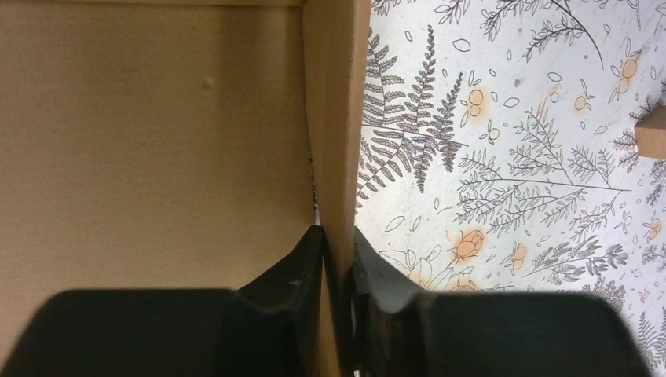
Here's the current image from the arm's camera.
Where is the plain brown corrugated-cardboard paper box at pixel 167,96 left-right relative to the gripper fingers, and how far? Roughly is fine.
2 inches left.
